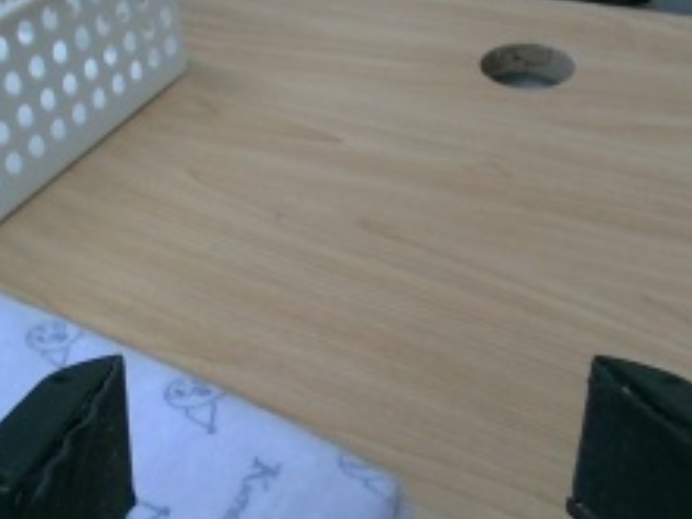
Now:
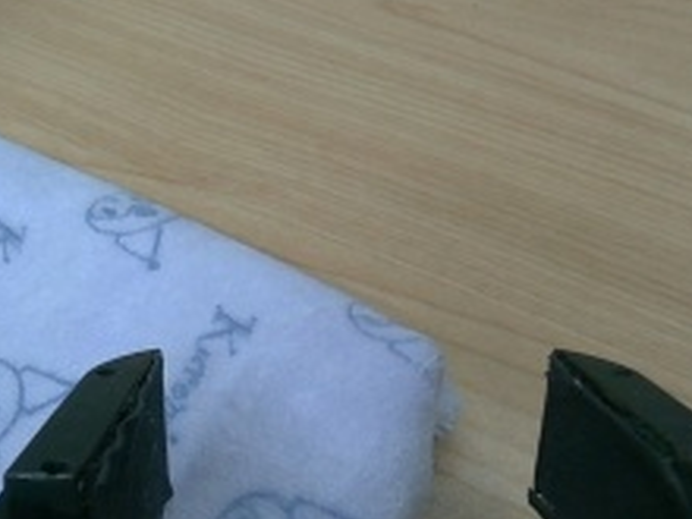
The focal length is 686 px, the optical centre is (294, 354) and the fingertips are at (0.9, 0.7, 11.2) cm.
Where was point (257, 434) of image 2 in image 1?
out of view
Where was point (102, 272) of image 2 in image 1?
[177, 435]
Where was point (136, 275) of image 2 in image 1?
[201, 436]
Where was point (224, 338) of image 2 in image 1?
[260, 478]
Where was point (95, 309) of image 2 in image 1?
[174, 460]
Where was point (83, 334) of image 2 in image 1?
[167, 477]
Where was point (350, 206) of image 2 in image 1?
[341, 377]
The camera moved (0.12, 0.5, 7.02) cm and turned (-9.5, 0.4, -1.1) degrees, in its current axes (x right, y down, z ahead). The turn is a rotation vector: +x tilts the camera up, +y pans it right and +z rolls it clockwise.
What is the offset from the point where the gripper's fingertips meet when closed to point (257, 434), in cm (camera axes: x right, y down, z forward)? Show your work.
In image 1: out of view, so can't triangulate
Depth ~ 10.7 cm
Right of the camera = (x - centre x) * depth / focal length = (257 - 294) * 10.7 / 686 = -0.6 cm
Down from the camera = (y - centre y) * depth / focal length = (434 - 354) * 10.7 / 686 = 1.2 cm
From the fingertips = (right, down, depth) - fingertips = (-0.6, 1.2, 10.7) - (0.9, 0.7, 11.2) = (-1.5, 0.5, -0.5) cm
If I closed now, would that point be between the fingertips? yes
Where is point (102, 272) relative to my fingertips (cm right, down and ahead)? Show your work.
In image 1: (177, 435)
Lens distortion: small
Without the rotation = (177, 435) rotated by (9.5, -0.4, 1.1) degrees = (172, 319)
Shift in x = 172 - 102 = 70 px
Pixels from centre = 172 - 294 = -122 px
Depth = (focal length * move right - pixels from centre * move ahead) / shift = (686 * 0.12 - (-122) * 7.02) / 70 = (82.32 - (-856.44)) / 70 = 938.76 / 70 = 13.4 cm
Right of the camera = (x - centre x) * depth / focal length = (102 - 294) * 13.4 / 686 = -3.8 cm
Down from the camera = (y - centre y) * depth / focal length = (272 - 354) * 13.4 / 686 = -1.6 cm
From the fingertips = (right, down, depth) - fingertips = (-3.8, -1.6, 13.4) - (0.9, 0.7, 11.2) = (-4.7, -2.3, 2.2) cm
If I closed now, would that point be between the fingertips? no
